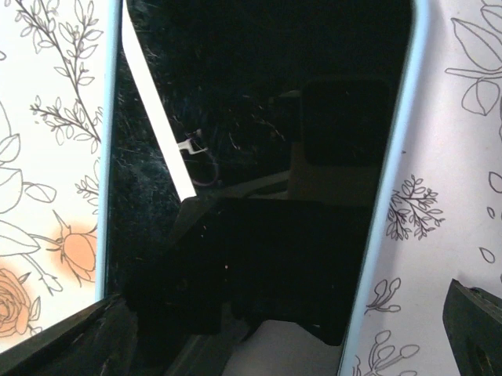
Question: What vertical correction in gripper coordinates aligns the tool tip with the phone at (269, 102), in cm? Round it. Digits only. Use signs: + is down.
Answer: -5

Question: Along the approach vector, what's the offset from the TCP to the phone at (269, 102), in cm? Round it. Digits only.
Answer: 2

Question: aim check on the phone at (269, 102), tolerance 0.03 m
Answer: No

